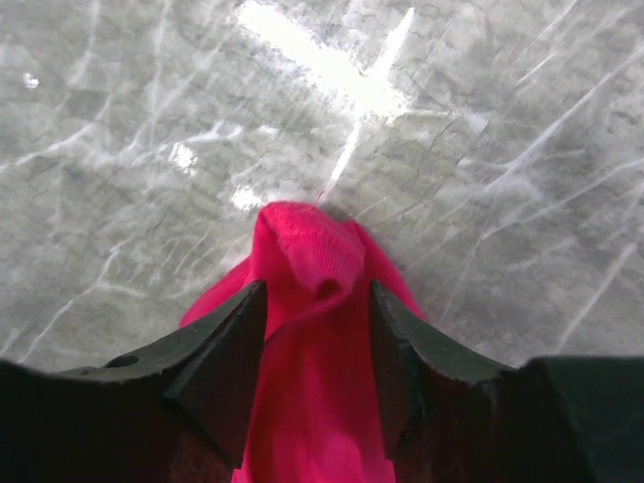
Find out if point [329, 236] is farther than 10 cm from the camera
Yep.
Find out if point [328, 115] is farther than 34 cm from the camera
Nope.
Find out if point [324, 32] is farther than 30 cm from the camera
Nope.
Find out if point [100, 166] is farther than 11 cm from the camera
Yep.
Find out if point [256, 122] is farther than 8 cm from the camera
Yep.
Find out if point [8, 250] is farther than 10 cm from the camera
Yep.
